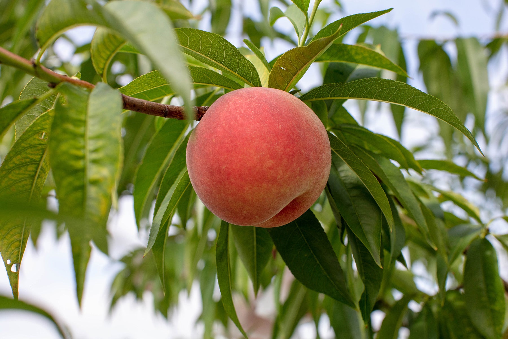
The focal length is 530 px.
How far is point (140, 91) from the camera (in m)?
0.35
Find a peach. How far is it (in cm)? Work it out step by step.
Pixel: (258, 157)
Edge pixels: (187, 168), (328, 147)
Apparent size = √((328 - 187)² + (168 - 147)²) = 143 px
Actual size ≈ 7.9 cm
Depth = focal length × actual size / apparent size = 530 × 7.9 / 143 = 29.3 cm
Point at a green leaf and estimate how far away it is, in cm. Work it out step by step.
Pixel: (85, 165)
Edge pixels: (79, 302), (99, 83)
Apparent size = √((99 - 79)² + (302 - 83)²) = 220 px
Actual size ≈ 9.5 cm
Depth = focal length × actual size / apparent size = 530 × 9.5 / 220 = 22.9 cm
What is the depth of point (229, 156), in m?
0.29
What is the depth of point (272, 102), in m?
0.30
